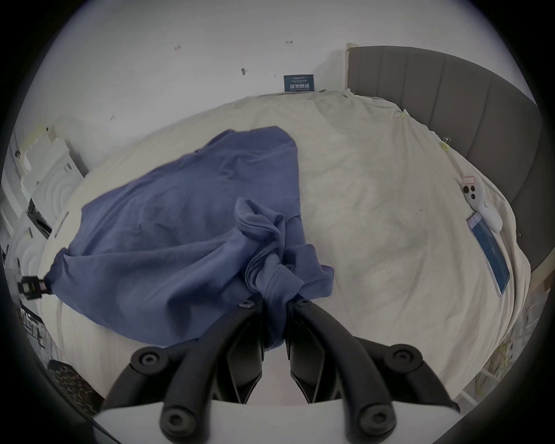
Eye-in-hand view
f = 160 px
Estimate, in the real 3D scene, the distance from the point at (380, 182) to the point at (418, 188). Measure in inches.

2.9

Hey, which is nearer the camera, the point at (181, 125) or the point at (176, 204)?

point at (176, 204)

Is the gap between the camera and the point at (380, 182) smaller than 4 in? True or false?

False.

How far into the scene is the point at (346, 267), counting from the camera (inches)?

6.0

